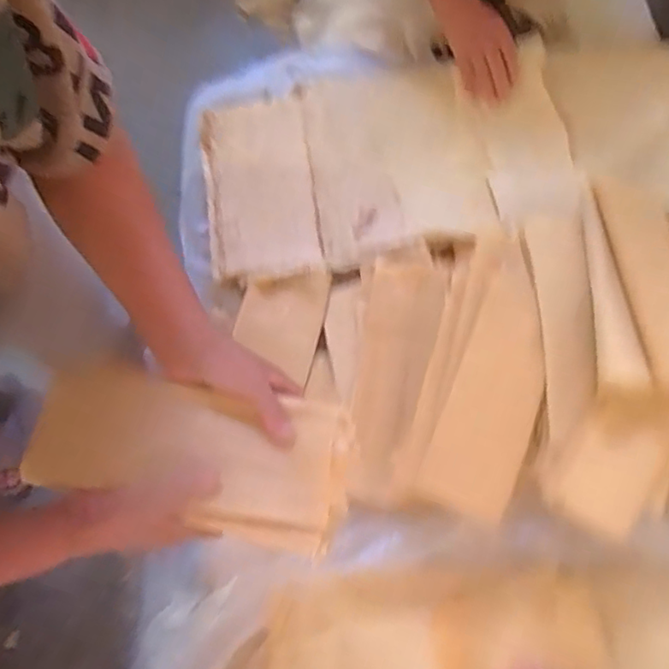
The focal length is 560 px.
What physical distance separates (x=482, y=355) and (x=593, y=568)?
11.80 inches

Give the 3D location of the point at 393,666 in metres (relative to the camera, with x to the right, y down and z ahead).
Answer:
(0.077, 0.434, 0.737)

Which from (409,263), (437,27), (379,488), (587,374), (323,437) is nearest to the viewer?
(323,437)

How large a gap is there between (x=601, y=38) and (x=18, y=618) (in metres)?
1.546

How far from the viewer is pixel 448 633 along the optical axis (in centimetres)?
73.4

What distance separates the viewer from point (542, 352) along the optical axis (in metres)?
0.646

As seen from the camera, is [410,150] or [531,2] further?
[531,2]

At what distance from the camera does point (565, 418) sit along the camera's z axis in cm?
62.8

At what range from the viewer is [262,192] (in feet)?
2.678

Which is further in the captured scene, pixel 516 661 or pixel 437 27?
pixel 437 27

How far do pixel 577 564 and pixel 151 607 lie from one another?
53.7 centimetres

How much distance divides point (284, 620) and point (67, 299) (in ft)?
1.609

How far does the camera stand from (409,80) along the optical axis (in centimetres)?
87.7

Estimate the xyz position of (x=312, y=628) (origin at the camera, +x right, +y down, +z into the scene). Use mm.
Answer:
(-29, 388, 746)

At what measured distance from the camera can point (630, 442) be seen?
23.47 inches

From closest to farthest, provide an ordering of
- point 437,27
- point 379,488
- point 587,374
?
point 587,374
point 379,488
point 437,27

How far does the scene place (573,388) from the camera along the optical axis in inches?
24.71

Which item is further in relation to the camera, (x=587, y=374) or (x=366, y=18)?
(x=366, y=18)

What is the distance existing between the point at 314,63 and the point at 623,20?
52.4 cm

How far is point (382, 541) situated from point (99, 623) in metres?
0.800

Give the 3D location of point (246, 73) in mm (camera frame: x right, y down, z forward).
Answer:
(-134, -399, 862)

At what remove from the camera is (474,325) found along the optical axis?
684mm

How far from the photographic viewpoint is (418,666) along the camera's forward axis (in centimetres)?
73.4
